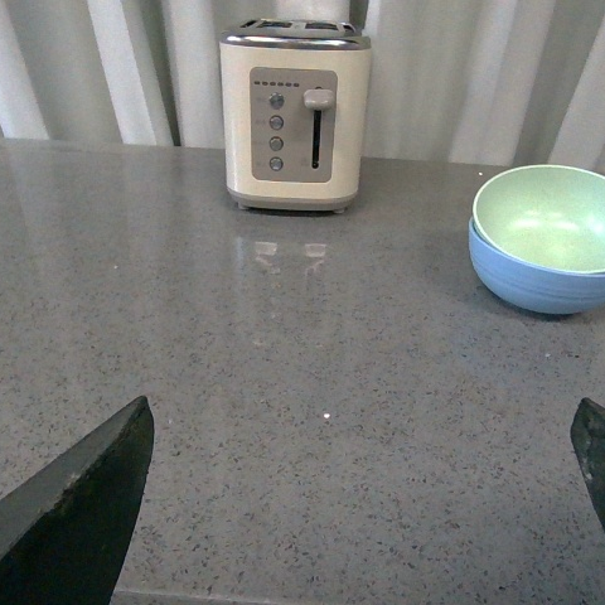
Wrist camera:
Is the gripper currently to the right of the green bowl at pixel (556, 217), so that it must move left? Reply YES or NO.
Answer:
NO
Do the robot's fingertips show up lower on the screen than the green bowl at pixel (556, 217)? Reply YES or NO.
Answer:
YES
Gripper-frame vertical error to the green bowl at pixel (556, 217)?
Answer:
down: 8.6cm
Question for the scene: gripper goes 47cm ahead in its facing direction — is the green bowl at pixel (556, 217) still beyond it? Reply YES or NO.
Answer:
NO
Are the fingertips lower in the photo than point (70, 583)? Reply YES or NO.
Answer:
NO
